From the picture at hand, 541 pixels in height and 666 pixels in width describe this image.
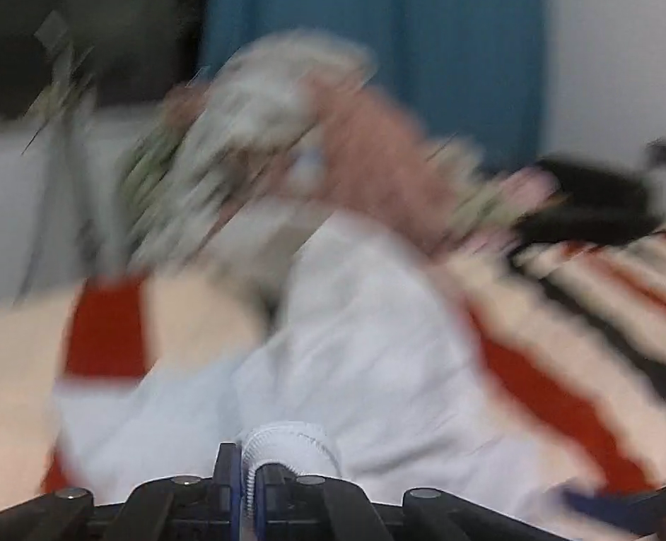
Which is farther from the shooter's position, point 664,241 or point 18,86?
point 18,86

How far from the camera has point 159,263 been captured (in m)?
1.291

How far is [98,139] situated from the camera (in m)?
1.480

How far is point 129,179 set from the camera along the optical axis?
1.444 m

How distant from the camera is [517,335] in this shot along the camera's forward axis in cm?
65.7

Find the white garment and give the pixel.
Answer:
(350, 374)

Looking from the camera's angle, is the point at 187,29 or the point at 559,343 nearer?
the point at 559,343

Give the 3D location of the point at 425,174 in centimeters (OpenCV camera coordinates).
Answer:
(24.5, -25.2, 136.6)

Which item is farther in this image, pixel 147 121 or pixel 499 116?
pixel 499 116

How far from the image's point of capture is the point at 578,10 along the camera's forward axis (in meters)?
1.879

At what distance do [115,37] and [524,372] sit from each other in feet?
5.386

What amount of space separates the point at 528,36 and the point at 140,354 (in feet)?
7.111

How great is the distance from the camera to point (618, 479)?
1.310 ft

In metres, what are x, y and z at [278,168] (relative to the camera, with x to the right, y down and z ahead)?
(-0.130, -0.253, 1.287)

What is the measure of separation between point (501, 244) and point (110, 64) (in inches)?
54.17

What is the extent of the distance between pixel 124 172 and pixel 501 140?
1.515 metres

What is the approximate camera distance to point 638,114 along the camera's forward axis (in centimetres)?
172.3

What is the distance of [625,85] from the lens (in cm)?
175.0
